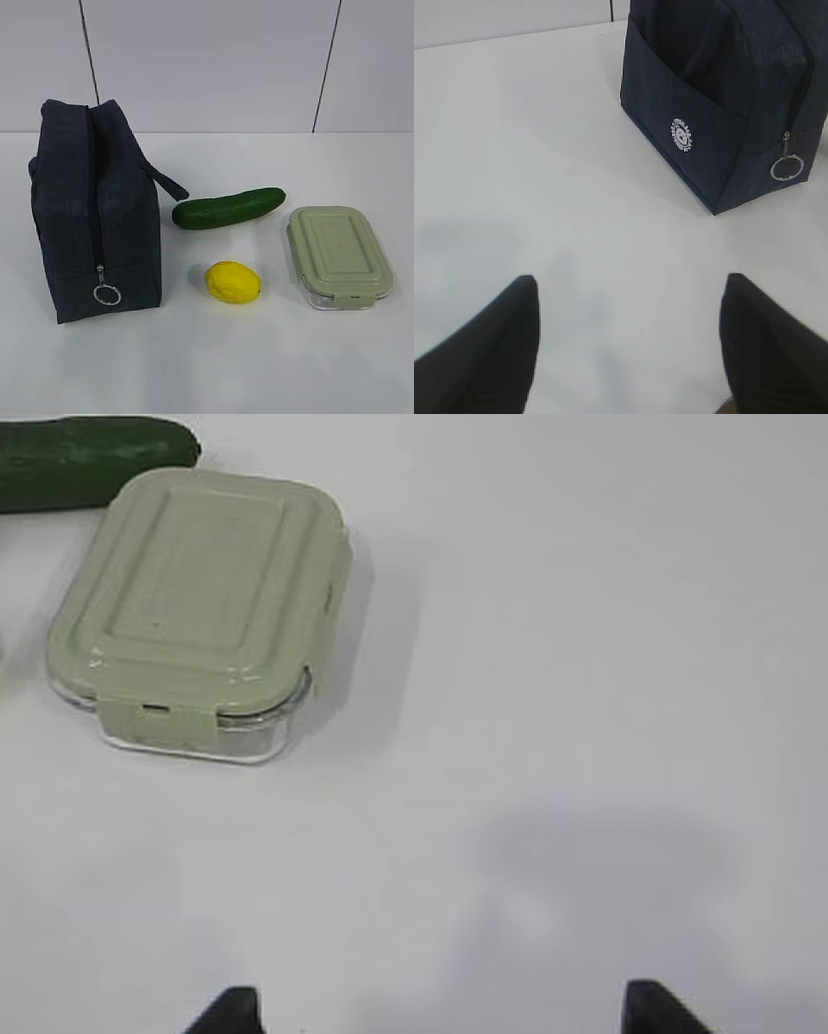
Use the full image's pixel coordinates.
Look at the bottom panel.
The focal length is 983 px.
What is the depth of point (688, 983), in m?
0.383
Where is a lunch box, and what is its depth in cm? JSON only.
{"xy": [203, 609], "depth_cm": 39.9}
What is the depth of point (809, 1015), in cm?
37.8
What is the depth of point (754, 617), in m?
0.503
